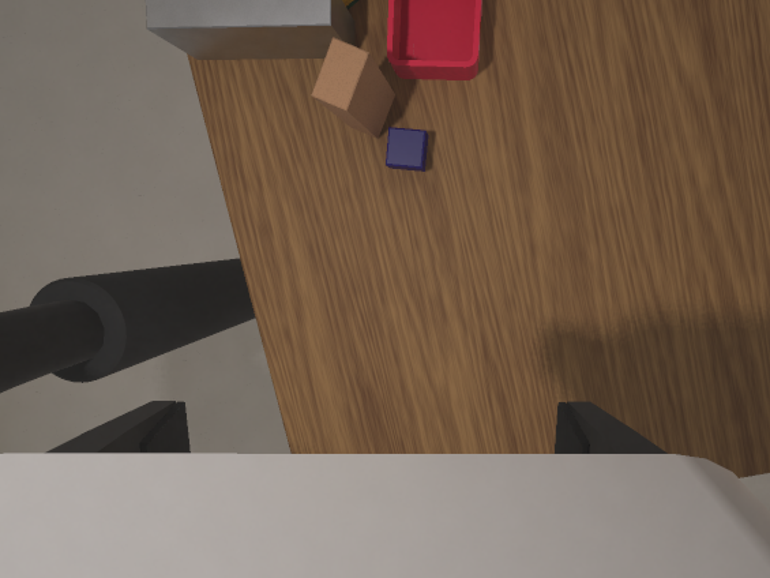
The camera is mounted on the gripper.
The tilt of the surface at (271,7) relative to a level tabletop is 0 deg.
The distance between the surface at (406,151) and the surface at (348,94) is 3.8 inches.
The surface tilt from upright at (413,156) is 89 deg.
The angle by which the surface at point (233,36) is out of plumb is 0 deg.
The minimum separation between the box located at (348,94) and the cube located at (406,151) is 0.4 inches.
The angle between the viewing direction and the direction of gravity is 10 deg.
